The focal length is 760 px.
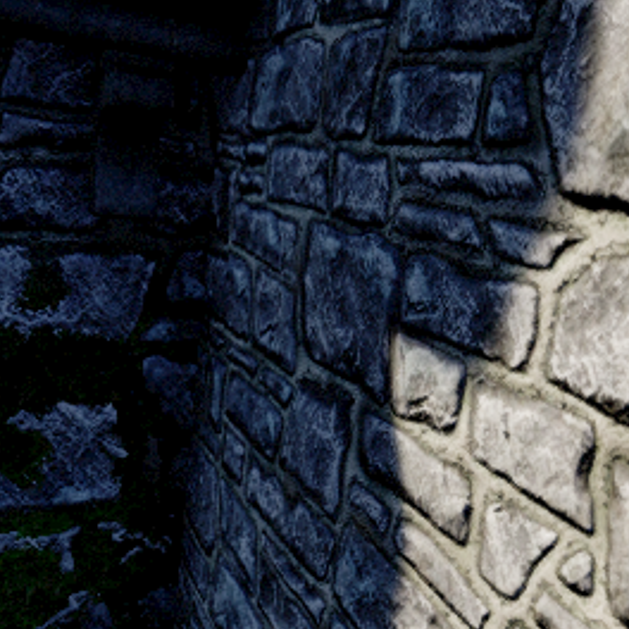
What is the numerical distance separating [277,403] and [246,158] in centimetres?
133

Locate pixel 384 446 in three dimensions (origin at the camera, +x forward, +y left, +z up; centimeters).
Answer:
(271, -27, -47)

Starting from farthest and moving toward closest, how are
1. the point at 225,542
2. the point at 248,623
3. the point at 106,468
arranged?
the point at 106,468 → the point at 225,542 → the point at 248,623

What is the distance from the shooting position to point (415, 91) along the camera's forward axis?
2.56 metres

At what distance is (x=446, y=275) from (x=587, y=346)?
660 millimetres

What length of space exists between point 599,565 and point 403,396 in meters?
0.99

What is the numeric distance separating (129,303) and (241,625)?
189 cm

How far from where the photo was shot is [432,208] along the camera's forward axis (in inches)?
96.5

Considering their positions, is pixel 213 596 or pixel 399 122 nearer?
pixel 399 122

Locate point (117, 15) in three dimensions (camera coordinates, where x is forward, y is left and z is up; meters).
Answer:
(3.86, 0.89, 1.42)

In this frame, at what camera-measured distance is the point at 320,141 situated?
326 cm

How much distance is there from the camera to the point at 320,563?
125 inches

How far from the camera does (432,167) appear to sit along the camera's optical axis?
246 centimetres

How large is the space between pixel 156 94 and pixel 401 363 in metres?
2.21

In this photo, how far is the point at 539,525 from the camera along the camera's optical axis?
6.35ft

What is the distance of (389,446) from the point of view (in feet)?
8.78

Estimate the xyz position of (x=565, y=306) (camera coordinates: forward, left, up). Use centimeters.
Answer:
(186, -65, 2)

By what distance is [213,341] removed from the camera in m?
4.58

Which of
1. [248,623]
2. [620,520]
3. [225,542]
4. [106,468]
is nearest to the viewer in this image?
[620,520]

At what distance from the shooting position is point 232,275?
4.29 metres

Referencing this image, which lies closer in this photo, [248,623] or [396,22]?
[396,22]

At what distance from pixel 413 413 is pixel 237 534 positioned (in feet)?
6.37

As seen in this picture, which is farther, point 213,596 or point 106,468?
point 106,468
